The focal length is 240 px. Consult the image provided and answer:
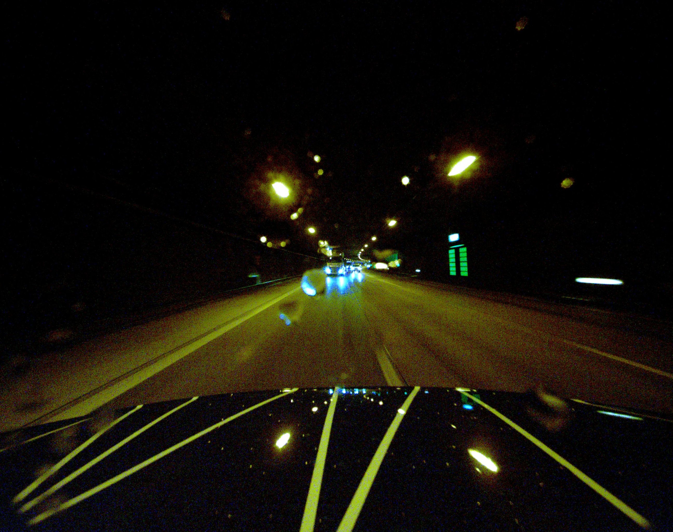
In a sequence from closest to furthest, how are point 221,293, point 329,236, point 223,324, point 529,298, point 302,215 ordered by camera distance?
1. point 223,324
2. point 529,298
3. point 221,293
4. point 302,215
5. point 329,236

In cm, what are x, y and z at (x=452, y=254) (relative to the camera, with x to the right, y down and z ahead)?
(944, -115, 1950)

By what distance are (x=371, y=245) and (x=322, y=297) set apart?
3442cm

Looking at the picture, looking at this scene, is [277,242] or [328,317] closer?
[328,317]

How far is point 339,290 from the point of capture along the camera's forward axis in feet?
52.0

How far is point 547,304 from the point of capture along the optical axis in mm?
8884

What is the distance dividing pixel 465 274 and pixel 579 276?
8472 mm

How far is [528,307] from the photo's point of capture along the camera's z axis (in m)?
8.39

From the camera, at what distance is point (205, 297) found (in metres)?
11.9

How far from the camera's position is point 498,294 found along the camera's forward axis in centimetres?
1154

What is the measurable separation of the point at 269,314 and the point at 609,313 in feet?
34.6

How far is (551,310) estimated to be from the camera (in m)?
7.76

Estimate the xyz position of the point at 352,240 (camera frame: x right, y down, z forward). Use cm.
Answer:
(217, -398, 3386)

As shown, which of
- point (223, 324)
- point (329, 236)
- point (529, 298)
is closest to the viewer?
point (223, 324)

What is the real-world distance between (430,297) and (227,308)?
30.0ft

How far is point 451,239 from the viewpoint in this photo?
766 inches

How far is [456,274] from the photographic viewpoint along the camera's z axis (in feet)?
62.4

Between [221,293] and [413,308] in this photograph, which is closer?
[413,308]

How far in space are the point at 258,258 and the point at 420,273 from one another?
725 inches

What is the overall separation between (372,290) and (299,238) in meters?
14.6

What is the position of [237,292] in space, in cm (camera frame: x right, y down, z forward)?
(-619, 147, 1465)

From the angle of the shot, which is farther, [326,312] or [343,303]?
[343,303]

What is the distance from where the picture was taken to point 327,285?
19.8m
